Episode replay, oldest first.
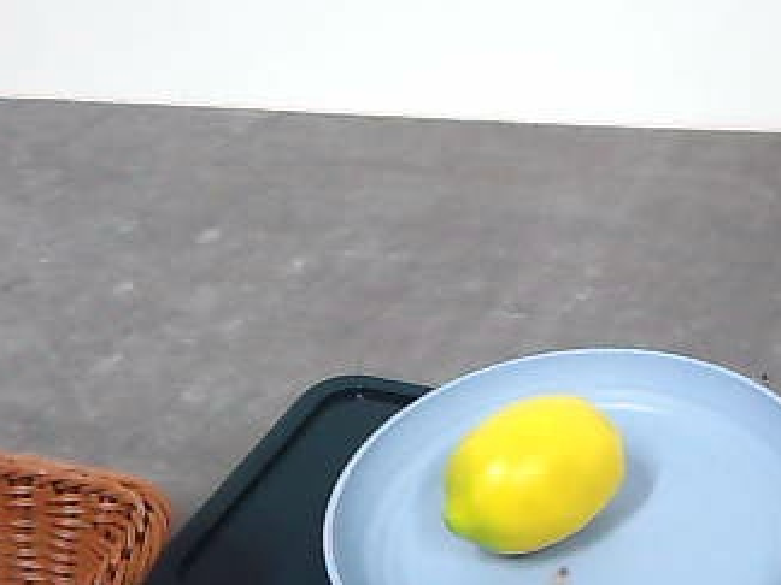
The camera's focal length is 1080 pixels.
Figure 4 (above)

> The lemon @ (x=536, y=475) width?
7.0 cm
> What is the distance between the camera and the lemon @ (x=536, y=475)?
39.8 cm
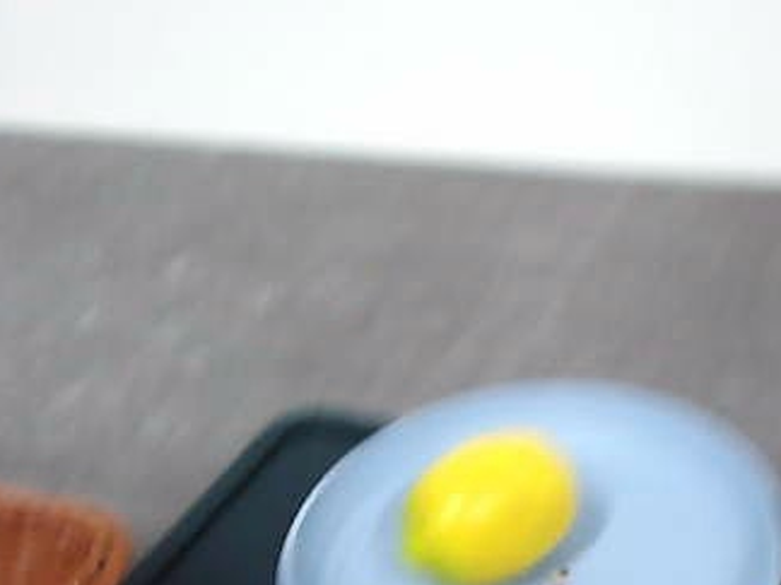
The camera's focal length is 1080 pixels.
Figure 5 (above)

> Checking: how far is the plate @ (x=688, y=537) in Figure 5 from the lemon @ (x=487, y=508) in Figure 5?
9.2 cm
